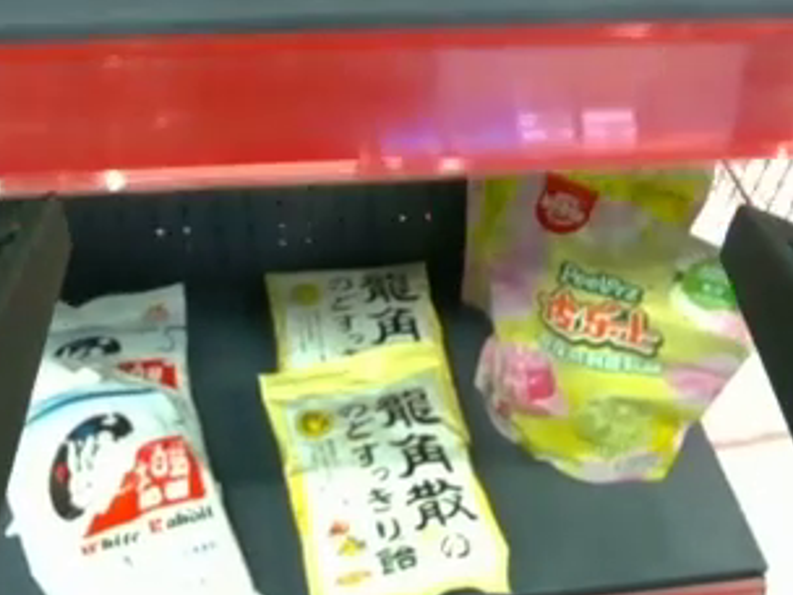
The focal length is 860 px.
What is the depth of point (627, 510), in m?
0.577
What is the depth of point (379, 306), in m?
0.662
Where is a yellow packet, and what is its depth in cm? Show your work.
Position in the image: (400, 536)
Opposite edges: (293, 508), (470, 464)
Size in the image = √((470 − 293)² + (508 − 464)²) = 182 px
True size ≈ 12.0 cm
Distance from the camera = focal length × true size / size in the image = 860 × 12.0 / 182 = 56.7 cm
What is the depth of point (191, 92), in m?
0.219
